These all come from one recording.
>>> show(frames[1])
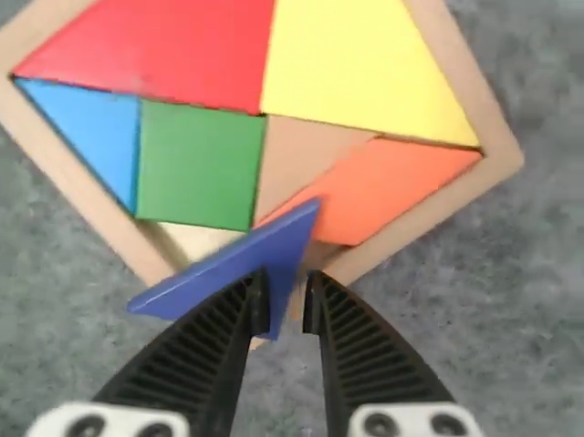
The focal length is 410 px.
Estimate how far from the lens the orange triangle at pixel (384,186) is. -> About 0.132m
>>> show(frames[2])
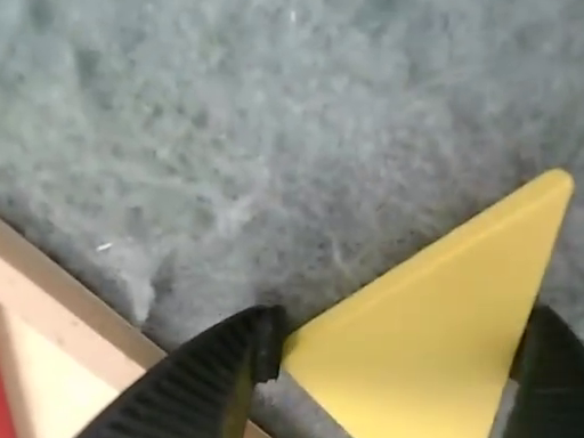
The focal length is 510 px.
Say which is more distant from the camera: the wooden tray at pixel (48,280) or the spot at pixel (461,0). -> The wooden tray at pixel (48,280)
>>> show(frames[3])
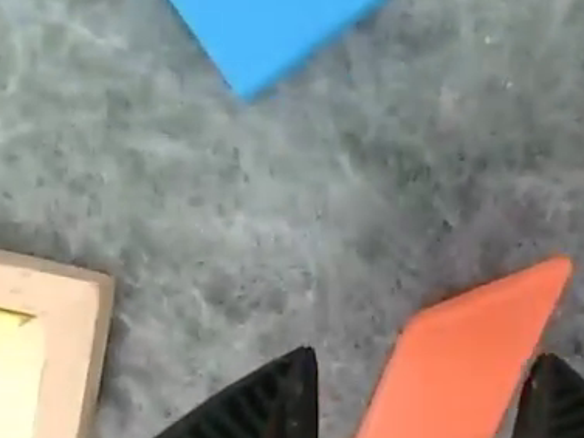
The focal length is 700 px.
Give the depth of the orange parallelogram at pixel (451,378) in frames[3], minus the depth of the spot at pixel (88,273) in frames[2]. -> 0.020m
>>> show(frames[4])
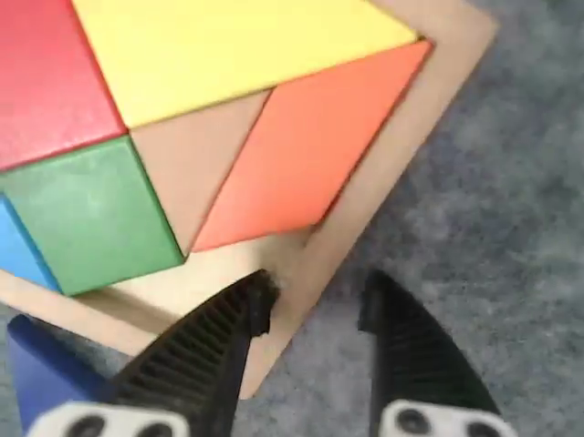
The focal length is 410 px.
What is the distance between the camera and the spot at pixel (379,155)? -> About 0.103m
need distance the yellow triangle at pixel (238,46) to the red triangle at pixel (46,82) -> About 0.045m
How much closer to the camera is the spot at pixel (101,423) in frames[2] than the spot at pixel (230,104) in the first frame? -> 0.037m
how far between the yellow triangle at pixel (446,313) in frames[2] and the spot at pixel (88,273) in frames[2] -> About 0.080m
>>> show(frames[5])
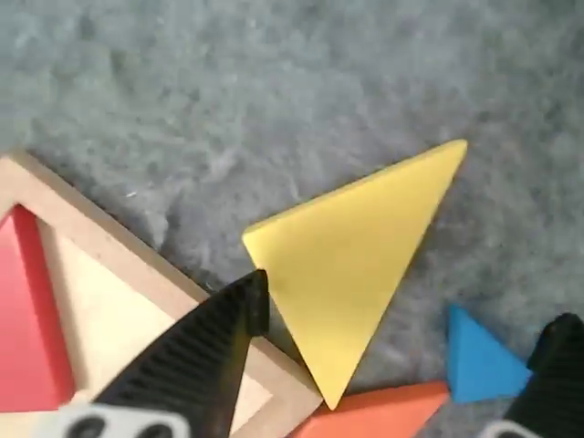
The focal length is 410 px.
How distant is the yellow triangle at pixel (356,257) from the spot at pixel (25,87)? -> About 0.109m
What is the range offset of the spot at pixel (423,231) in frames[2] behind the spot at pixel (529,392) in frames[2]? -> About 0.021m
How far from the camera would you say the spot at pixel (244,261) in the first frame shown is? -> About 0.132m
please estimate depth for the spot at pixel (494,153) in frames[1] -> About 0.132m
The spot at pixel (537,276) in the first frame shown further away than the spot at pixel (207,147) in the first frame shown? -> Yes
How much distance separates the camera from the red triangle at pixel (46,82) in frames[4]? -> About 0.095m
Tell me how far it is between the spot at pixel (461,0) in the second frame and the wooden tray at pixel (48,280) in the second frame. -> About 0.101m
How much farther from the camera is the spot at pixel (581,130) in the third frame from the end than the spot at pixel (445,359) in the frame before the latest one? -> 0.049m
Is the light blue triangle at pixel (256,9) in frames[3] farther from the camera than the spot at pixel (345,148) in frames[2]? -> Yes
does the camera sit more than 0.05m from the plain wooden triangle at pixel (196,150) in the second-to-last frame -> Yes
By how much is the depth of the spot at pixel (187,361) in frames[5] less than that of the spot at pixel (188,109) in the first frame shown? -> 0.033m
